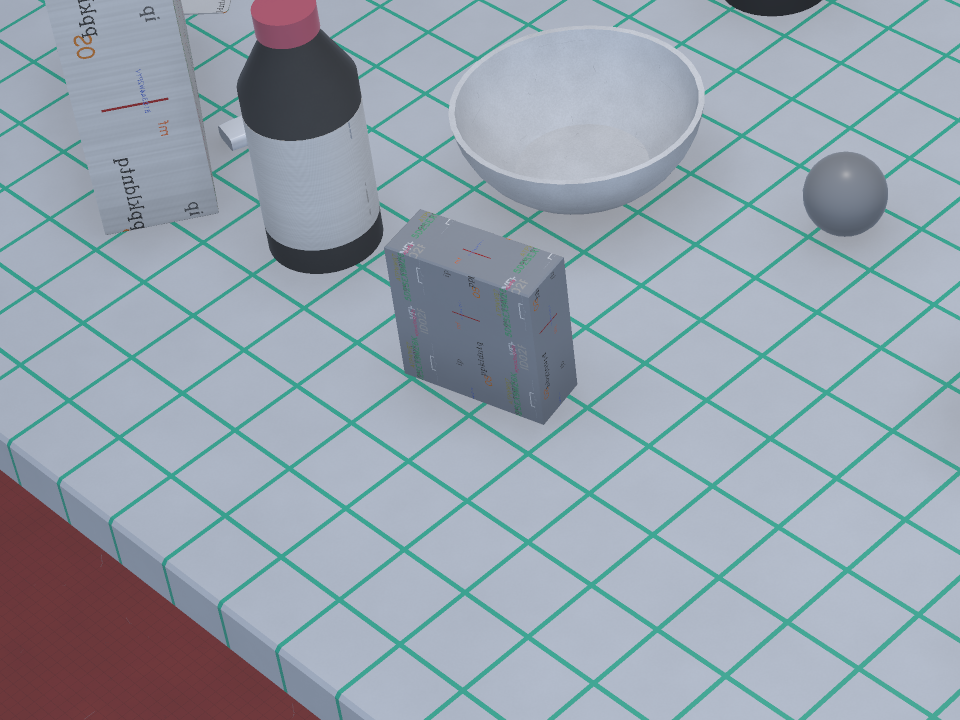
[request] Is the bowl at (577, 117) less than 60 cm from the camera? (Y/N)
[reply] N
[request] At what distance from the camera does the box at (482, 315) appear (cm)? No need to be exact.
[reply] roughly 117 cm
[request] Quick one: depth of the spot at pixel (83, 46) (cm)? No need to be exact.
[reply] roughly 125 cm
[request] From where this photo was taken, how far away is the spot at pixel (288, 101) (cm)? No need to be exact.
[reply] roughly 122 cm
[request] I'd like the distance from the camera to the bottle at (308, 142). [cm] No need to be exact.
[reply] roughly 123 cm
